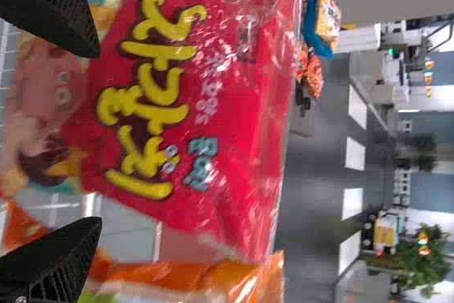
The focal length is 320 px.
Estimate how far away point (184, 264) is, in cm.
20.7
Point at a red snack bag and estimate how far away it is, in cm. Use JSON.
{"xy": [173, 133], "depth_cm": 18.5}
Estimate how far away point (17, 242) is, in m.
0.230
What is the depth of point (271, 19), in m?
0.203
